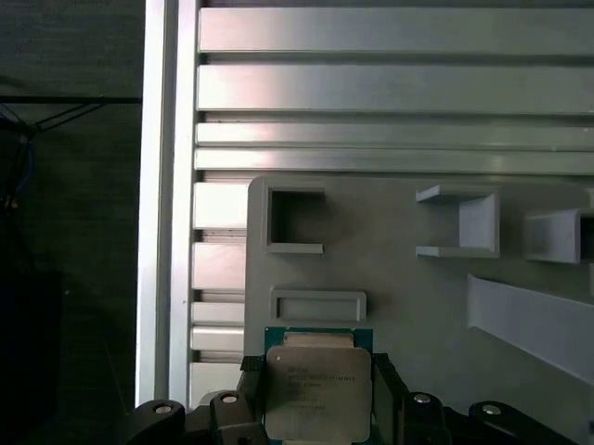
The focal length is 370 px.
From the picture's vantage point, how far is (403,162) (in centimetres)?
24.2

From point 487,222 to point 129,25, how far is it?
50.70 inches

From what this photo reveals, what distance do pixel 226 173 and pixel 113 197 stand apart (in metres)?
1.008

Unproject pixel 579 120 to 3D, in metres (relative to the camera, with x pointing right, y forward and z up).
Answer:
(0.187, 0.240, 0.070)

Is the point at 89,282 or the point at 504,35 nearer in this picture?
the point at 504,35

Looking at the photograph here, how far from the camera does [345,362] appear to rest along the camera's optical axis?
0.490 feet

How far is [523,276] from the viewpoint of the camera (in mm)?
231

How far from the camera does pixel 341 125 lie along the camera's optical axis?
245 millimetres

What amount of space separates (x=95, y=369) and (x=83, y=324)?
0.140 metres

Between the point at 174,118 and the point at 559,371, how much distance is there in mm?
299

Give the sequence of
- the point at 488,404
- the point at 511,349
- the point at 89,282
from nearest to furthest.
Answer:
the point at 488,404, the point at 511,349, the point at 89,282

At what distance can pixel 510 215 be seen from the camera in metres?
0.233

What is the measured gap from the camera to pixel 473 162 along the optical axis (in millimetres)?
241

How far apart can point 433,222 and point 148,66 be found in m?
0.217

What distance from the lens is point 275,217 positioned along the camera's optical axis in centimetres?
21.3

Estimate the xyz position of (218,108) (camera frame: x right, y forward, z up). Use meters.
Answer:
(-0.052, 0.247, 0.080)

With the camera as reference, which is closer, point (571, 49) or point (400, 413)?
point (400, 413)

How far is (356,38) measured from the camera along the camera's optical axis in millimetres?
245

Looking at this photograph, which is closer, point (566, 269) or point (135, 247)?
point (566, 269)

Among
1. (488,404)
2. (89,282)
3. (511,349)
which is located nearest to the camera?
(488,404)

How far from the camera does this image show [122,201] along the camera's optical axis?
1.116m

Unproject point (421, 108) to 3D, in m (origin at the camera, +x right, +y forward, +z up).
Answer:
(0.084, 0.243, 0.078)

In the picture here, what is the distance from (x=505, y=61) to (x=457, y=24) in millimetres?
41
